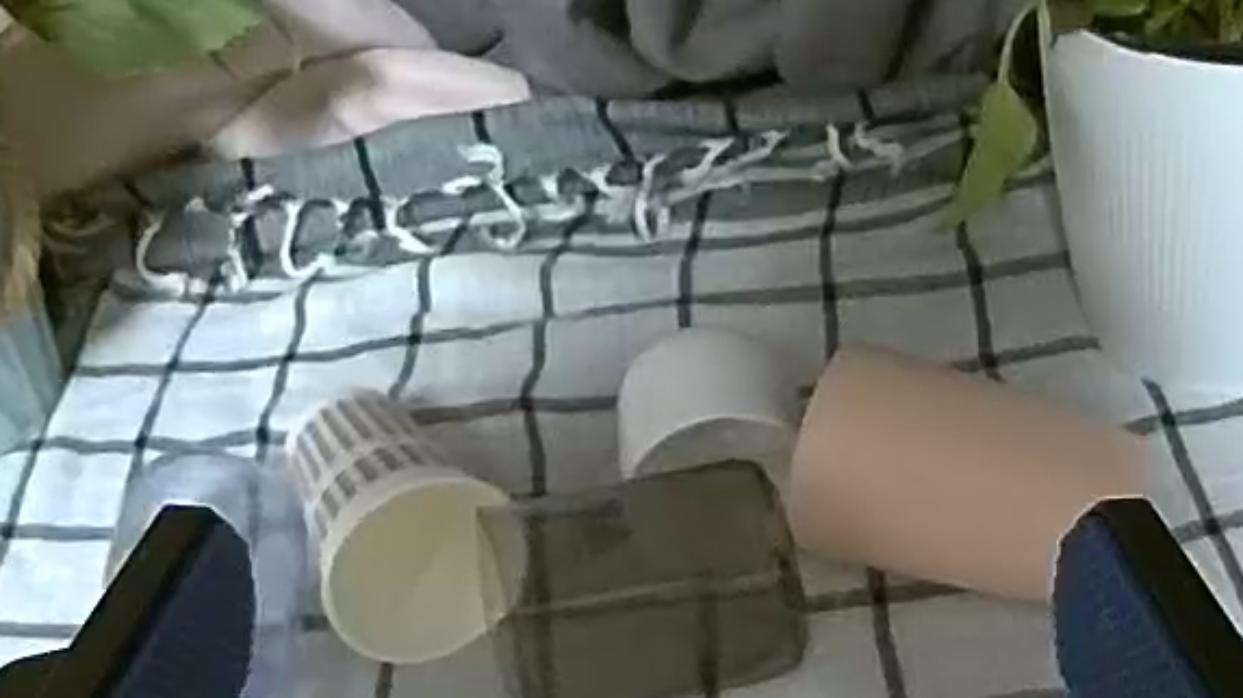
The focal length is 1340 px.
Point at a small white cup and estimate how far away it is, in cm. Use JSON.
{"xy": [408, 575], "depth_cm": 42.1}
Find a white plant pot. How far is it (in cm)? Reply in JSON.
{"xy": [1215, 183], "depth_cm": 41.1}
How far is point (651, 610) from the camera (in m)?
0.391
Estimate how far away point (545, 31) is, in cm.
61.4
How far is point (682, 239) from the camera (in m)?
0.611
